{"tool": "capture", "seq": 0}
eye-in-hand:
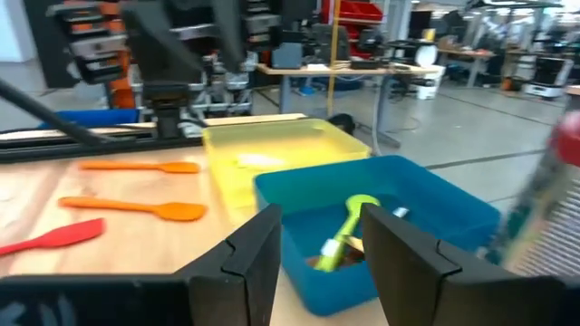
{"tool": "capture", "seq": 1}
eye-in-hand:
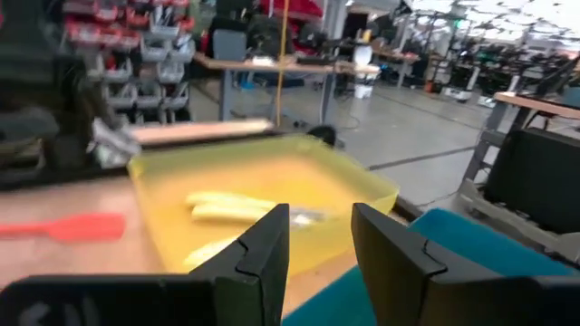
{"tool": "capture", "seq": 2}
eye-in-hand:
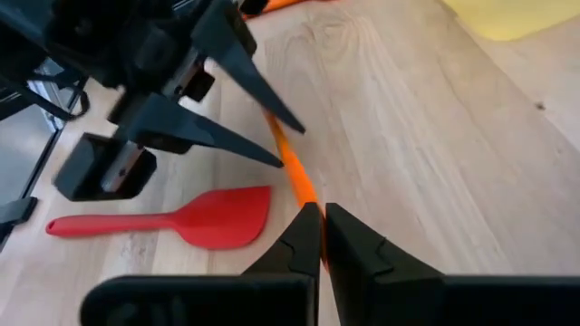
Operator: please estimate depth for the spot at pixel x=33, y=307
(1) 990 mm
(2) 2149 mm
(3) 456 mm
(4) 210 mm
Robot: (4)
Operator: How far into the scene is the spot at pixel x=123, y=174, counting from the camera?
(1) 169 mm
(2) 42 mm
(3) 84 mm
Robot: (1)
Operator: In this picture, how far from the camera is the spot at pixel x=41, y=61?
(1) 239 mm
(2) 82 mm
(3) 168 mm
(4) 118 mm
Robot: (3)
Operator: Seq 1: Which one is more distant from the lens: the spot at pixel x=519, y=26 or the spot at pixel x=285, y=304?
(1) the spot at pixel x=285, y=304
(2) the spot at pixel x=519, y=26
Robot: (2)
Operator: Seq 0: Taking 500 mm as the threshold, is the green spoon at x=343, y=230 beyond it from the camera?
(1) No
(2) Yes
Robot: (1)
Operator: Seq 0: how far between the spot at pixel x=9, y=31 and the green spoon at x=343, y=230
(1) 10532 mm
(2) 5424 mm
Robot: (2)
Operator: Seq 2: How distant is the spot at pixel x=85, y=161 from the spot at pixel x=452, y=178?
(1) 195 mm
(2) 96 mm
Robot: (1)
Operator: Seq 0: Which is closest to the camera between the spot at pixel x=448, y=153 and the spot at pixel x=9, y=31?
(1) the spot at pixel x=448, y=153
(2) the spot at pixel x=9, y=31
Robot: (1)
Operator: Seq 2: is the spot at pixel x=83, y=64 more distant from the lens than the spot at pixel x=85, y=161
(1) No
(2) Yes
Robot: (1)
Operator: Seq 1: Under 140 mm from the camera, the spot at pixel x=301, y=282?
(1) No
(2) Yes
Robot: (1)
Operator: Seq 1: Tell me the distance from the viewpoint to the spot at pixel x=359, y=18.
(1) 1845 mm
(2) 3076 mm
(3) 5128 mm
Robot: (3)
